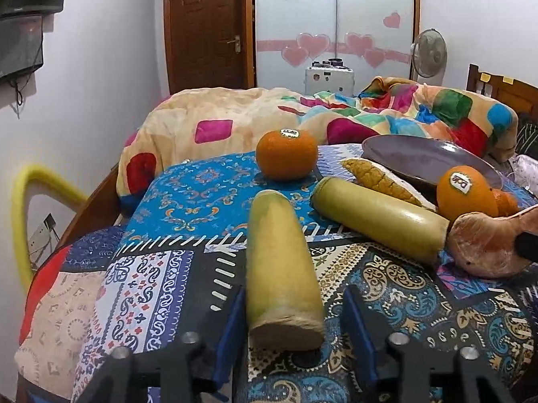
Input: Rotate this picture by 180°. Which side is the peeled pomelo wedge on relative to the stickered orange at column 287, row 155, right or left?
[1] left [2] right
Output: 1
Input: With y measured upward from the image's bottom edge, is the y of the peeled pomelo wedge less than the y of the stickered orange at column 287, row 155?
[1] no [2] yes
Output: 2
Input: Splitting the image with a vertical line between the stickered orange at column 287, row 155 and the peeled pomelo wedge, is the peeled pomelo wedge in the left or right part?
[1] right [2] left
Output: 1
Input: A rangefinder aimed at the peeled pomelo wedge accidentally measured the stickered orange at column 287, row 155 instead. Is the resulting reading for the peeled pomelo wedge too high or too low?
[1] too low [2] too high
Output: 2
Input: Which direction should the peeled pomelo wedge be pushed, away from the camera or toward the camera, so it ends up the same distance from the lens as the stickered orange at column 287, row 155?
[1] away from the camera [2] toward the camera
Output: 1
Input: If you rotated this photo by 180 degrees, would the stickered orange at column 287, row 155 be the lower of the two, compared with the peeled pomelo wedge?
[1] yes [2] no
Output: 1
